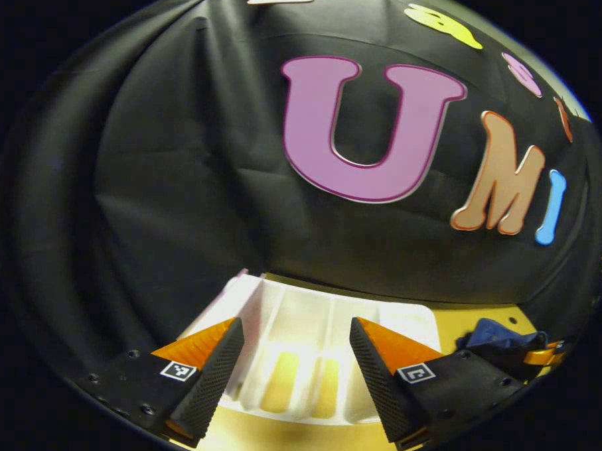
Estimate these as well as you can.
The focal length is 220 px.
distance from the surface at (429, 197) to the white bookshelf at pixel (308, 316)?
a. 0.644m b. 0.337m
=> b.
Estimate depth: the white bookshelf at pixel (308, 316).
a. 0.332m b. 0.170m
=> a.
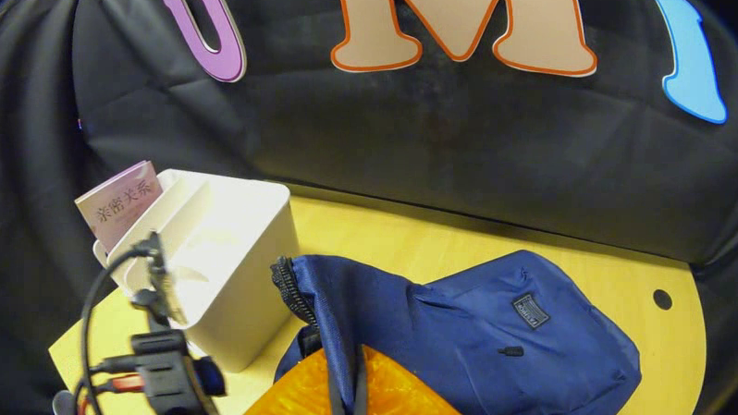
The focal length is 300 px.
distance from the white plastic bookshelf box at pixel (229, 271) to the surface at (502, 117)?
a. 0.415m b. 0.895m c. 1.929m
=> a.
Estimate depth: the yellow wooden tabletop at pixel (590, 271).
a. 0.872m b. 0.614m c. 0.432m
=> c.
